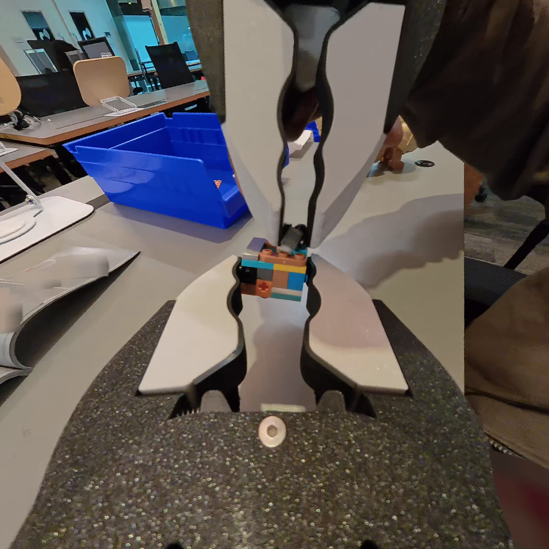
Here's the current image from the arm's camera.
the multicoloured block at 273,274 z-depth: 0.12 m
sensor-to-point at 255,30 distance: 0.08 m
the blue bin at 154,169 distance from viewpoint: 0.31 m
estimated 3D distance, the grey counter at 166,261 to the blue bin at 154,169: 0.12 m
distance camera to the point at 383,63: 0.09 m
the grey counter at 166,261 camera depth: 0.30 m
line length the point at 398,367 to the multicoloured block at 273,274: 0.07 m
